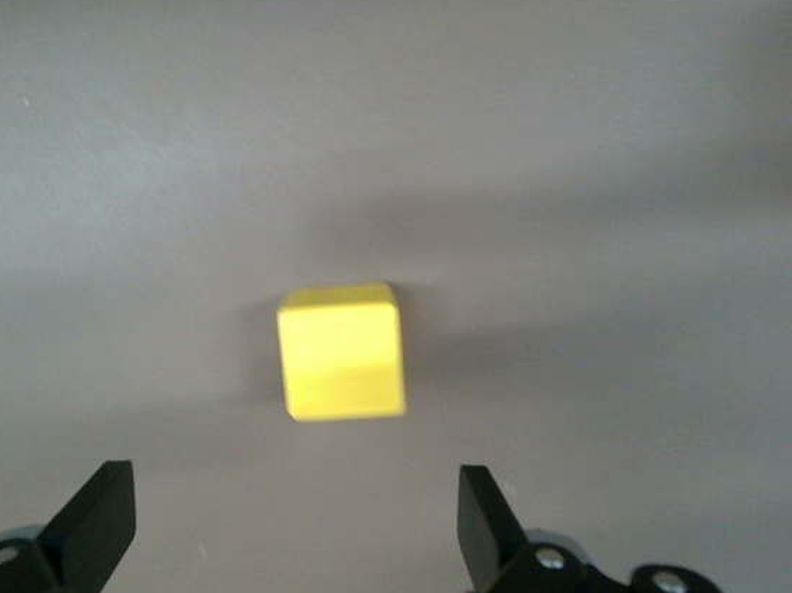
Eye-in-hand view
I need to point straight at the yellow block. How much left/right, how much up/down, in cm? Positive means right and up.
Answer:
[1.2, 3.0]
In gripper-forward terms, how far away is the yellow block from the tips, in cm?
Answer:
6.6
